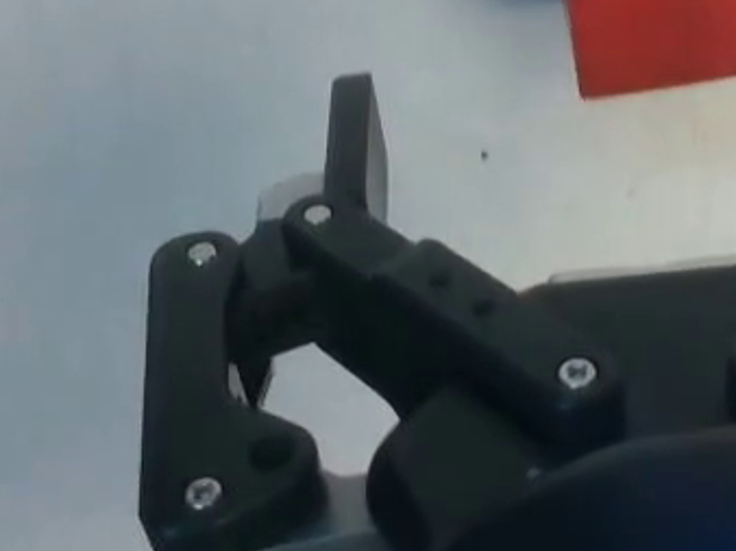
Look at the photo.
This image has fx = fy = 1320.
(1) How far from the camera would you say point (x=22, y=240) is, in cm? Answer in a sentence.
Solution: Point (x=22, y=240) is at a depth of 38.6 cm.
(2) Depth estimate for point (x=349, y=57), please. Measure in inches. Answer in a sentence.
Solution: Point (x=349, y=57) lies at roughly 13.5 in from the camera.
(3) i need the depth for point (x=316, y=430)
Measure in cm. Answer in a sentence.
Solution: In camera coordinates, point (x=316, y=430) has a depth of 42.7 cm.
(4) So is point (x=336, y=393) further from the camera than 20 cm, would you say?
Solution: Yes.
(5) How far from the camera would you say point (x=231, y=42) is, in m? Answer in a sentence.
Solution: From where the picture was taken, point (x=231, y=42) is about 0.343 m away.
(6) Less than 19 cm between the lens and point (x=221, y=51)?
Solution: No.
